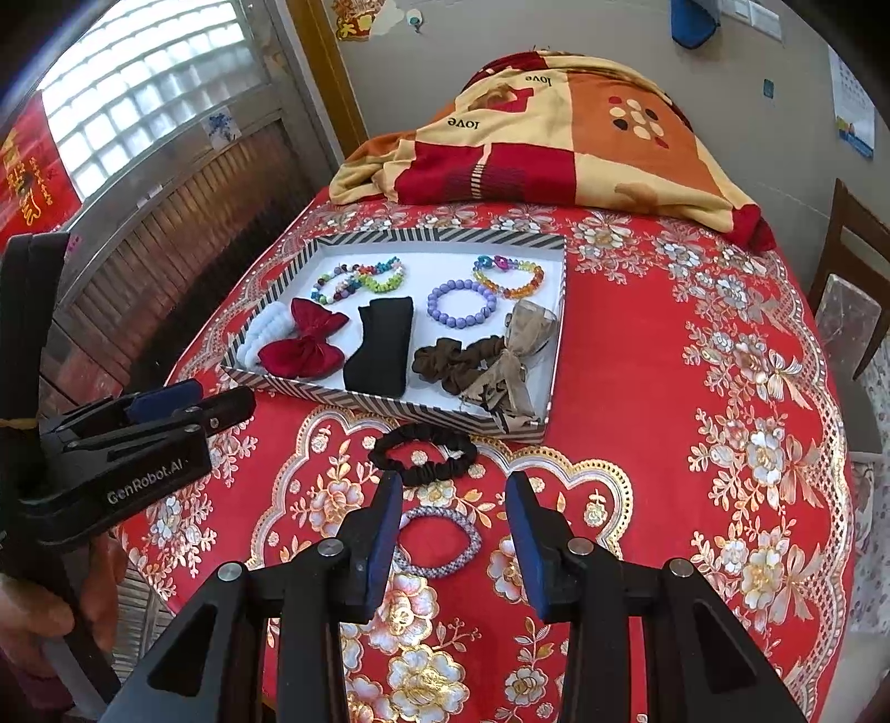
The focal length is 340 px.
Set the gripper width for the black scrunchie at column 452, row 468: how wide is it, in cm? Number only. 4.8
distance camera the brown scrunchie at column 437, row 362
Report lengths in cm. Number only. 27.2
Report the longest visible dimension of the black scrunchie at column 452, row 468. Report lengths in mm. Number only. 77
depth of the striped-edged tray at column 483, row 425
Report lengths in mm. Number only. 237
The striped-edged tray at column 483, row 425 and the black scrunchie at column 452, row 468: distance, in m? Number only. 0.038
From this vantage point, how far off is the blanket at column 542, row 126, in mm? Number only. 407
